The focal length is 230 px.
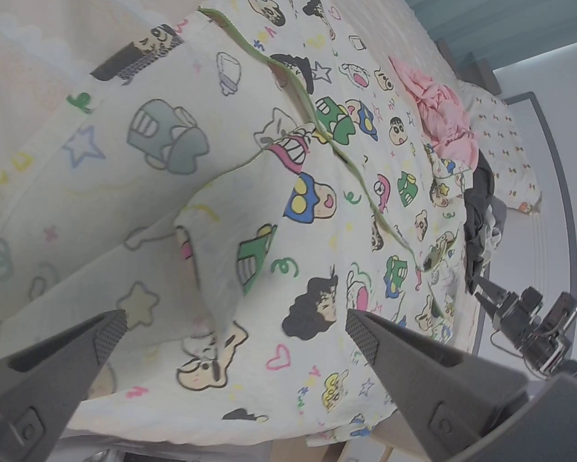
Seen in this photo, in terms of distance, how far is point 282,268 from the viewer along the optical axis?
157 mm

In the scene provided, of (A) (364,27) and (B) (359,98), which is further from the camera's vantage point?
(A) (364,27)

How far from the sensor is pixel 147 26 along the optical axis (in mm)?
97

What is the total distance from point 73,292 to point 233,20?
0.687ft

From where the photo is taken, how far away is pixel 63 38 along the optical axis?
0.065m

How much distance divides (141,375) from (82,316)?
0.045 m

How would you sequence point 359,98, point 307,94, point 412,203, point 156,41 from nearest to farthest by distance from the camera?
point 156,41 < point 307,94 < point 359,98 < point 412,203

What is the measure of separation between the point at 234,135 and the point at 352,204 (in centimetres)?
12.8

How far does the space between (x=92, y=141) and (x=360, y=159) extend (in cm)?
22.1

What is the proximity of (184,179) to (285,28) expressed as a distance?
0.584ft

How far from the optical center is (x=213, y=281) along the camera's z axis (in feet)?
0.381

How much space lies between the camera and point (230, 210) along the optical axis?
0.127 meters

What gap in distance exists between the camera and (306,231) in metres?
0.175

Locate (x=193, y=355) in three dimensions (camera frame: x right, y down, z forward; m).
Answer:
(-0.050, 0.072, 0.119)

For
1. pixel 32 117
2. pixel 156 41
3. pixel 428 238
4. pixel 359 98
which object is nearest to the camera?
pixel 32 117

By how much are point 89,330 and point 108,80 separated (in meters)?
0.123

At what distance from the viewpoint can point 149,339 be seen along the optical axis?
0.103 m

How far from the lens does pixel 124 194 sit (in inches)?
3.81

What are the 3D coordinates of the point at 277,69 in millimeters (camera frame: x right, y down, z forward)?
(-4, -128, 162)

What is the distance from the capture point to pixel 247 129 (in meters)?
0.143

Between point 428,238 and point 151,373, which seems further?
point 428,238

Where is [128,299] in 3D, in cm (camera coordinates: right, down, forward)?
(-7.7, 3.7, 9.7)

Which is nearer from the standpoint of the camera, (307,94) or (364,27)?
(307,94)
